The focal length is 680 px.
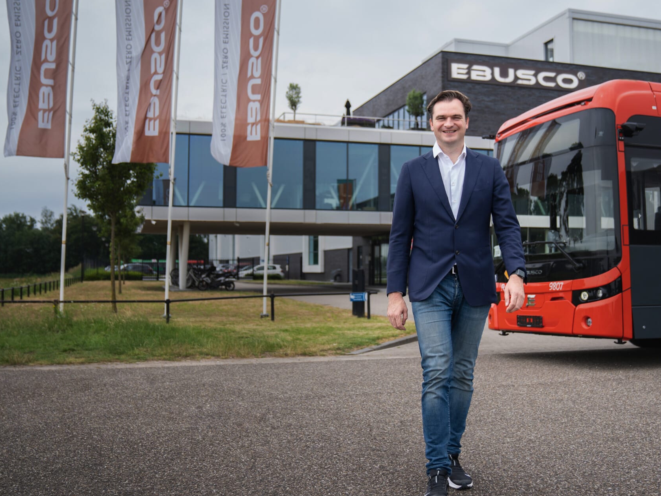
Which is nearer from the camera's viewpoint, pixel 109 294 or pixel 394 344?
pixel 394 344

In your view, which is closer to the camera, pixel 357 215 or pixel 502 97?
pixel 357 215

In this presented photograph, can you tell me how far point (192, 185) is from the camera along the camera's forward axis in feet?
99.9

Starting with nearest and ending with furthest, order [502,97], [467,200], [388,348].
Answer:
[467,200] → [388,348] → [502,97]

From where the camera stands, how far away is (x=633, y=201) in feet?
25.1

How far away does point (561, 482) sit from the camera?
3555 mm

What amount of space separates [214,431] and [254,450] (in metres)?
0.64

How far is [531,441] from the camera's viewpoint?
174 inches

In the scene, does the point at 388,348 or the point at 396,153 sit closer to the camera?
the point at 388,348

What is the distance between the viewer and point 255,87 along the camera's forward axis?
15.4m

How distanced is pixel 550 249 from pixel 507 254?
5002 millimetres

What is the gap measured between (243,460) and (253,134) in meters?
11.8

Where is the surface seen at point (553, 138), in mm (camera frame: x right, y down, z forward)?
(2819, -1378, 8369)

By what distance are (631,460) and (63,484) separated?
320 centimetres

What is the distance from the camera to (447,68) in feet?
127

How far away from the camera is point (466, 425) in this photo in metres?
5.02

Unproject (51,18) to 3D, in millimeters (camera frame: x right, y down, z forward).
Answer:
(-5694, -4726, 14508)

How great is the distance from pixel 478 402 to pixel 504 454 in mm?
1648

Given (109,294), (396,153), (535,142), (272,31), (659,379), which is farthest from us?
(396,153)

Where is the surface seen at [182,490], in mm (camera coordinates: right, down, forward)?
(-762, 1258, 3668)

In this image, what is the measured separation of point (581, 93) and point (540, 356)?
366cm

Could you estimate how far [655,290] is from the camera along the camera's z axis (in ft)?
25.0

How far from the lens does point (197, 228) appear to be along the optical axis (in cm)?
3557
